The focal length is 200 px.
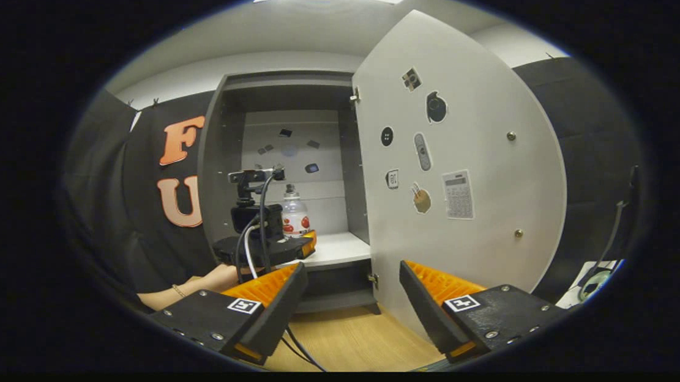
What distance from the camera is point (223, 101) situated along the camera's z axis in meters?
0.459

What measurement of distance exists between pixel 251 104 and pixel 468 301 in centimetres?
84.6

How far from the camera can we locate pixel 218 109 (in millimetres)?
430

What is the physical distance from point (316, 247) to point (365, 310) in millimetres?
296

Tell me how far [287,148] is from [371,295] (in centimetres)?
72.5

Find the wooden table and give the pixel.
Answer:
(355, 338)

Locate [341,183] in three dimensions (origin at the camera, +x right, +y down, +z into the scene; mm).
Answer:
(8, -36, 838)

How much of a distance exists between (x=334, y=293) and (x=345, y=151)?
1.952 feet

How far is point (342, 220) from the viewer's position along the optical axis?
0.838 m

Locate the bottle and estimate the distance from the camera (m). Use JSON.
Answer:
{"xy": [294, 216], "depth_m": 0.488}

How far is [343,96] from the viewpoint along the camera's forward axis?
65.6cm

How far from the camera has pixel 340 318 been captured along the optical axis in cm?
51.0

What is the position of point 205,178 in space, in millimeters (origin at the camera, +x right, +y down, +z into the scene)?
(-328, -33, 393)

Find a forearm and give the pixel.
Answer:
(191, 285)

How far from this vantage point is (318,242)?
2.181 ft

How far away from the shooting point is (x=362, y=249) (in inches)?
20.95

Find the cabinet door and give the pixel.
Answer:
(478, 148)

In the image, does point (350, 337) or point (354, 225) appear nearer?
point (350, 337)

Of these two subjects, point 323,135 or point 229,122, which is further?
point 323,135

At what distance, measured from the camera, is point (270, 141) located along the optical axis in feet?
2.596
